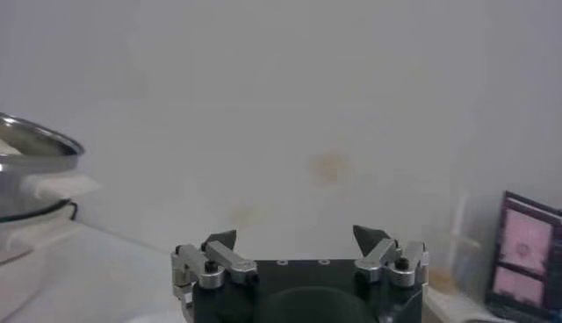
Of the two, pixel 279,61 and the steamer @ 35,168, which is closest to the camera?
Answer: The steamer @ 35,168.
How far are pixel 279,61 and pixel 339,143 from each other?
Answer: Roughly 9.1 inches.
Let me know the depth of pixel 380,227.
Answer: Roughly 27.1 inches.
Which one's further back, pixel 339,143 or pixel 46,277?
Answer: Pixel 339,143.
